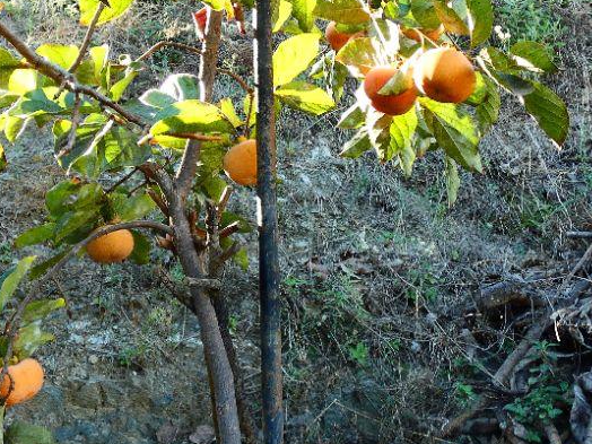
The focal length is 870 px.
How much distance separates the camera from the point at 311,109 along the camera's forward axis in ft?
4.22

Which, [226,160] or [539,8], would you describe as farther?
[539,8]

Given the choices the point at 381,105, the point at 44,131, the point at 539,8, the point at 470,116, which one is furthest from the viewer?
the point at 539,8

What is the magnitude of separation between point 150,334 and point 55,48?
55.9 inches

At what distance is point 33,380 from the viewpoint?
112 centimetres

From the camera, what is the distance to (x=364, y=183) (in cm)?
319

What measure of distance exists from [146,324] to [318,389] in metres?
0.55

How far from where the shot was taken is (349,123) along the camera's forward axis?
4.07 ft

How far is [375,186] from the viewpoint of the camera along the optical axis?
10.5 ft

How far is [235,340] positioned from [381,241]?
0.63m

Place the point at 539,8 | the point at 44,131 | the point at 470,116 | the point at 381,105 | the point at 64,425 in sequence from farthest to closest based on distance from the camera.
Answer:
the point at 539,8
the point at 44,131
the point at 64,425
the point at 470,116
the point at 381,105

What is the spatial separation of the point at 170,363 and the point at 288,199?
77cm

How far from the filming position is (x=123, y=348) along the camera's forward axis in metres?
2.57

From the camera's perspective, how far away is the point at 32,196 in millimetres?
2922

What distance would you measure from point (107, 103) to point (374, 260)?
1785mm

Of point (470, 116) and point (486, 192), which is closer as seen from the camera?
point (470, 116)

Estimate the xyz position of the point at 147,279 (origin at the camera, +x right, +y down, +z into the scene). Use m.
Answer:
(-0.46, 0.17, 2.73)

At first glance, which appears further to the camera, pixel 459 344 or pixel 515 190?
pixel 515 190

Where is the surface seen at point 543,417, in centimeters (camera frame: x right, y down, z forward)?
(61, 48, 224)

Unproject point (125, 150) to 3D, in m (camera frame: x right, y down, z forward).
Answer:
(-0.24, -0.10, 1.22)

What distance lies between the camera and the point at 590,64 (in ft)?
12.1

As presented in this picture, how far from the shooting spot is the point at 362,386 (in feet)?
8.22

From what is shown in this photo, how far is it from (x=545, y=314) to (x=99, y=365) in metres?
1.28
